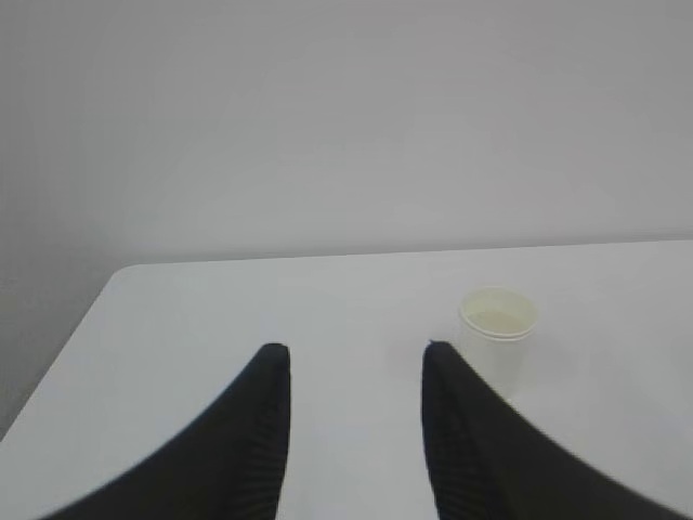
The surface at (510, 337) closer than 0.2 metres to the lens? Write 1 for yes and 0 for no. 0
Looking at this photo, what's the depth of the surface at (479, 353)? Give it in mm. 480 millimetres
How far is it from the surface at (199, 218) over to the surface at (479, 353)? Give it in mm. 417 millimetres
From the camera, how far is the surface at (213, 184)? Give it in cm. 68.8 centimetres
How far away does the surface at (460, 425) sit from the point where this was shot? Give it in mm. 87 millimetres
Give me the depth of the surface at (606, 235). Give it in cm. 75.0 centimetres
